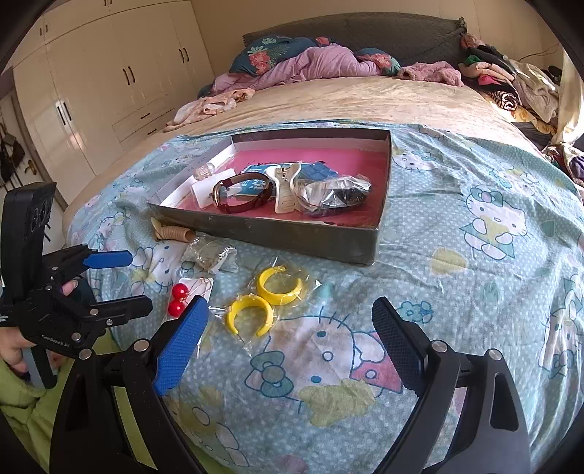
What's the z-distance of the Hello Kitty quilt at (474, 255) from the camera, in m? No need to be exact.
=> Close to 0.15m.
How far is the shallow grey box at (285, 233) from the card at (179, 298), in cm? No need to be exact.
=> 12cm or so.
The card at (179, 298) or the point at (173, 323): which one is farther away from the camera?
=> That would be the card at (179, 298).
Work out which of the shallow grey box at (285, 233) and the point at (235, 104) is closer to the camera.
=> The shallow grey box at (285, 233) is closest.
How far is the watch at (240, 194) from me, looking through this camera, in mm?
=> Maybe 290mm.
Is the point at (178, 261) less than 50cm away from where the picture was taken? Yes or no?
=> Yes.
